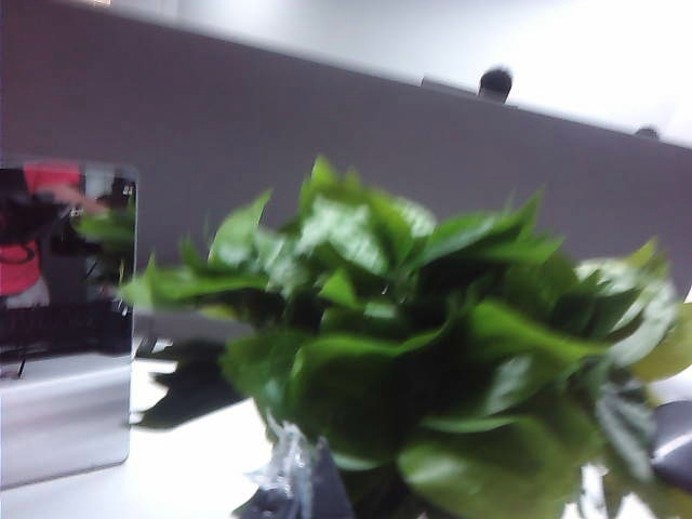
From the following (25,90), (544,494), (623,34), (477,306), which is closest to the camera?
(544,494)

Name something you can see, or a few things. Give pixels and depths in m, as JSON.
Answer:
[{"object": "silver box", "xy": [65, 411], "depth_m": 0.387}]

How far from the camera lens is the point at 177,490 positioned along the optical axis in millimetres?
395

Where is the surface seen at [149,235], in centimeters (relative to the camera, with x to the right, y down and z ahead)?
(-25.4, -3.2, 60.9)

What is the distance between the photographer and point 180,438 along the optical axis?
44.8cm

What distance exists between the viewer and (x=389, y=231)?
0.270 meters

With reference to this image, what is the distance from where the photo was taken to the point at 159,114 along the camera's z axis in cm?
56.0

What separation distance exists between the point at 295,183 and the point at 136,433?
0.325 metres

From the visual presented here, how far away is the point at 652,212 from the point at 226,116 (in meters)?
0.601

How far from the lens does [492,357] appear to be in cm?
20.5

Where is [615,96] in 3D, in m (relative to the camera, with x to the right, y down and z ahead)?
(1.953, -1.231, 3.700)

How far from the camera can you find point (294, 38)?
3.850 metres

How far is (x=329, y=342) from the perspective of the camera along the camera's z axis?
0.631 feet

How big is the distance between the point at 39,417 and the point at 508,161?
582 mm

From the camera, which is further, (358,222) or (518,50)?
(518,50)

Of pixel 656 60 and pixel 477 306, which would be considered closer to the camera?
pixel 477 306

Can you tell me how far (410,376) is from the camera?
212 mm

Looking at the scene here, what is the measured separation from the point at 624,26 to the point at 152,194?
4002 mm
